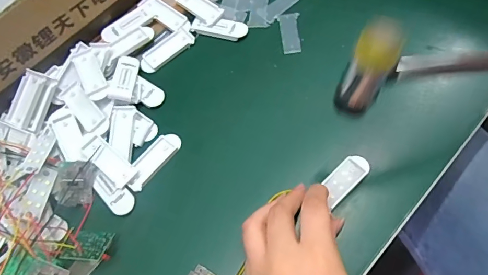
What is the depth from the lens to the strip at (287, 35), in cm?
38.3
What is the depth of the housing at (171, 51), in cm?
38.7
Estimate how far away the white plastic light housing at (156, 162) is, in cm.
33.4
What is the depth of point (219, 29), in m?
0.39
